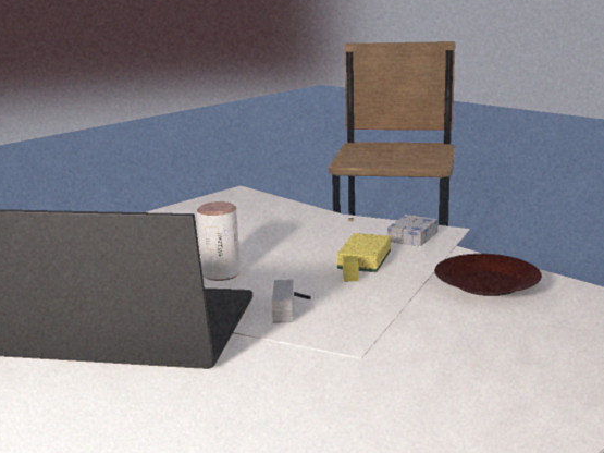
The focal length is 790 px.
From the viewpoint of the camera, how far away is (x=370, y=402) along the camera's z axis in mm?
948

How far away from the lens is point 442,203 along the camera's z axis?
2.77 m

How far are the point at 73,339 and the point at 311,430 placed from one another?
1.182 feet

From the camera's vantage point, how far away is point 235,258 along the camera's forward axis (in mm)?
1320

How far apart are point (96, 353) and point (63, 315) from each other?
69mm

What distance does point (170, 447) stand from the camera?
87.3 cm

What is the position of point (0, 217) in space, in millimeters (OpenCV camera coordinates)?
(-377, -12, 976)

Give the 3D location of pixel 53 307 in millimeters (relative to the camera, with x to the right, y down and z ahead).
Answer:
(-326, 107, 1028)

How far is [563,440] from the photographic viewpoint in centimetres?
86.3

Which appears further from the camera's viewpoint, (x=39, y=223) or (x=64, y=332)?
(x=64, y=332)

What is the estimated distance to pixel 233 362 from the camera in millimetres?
1053

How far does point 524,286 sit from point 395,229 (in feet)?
0.98

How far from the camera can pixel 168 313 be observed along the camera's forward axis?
39.39 inches

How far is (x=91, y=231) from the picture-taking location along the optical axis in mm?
963

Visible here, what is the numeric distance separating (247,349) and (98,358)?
202 mm

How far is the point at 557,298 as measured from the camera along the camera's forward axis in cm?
120.9

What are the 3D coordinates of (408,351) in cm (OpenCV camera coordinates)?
(14.4, 16.9, 106.7)

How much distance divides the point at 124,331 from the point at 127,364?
5.4cm

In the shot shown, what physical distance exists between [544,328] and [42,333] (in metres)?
0.69
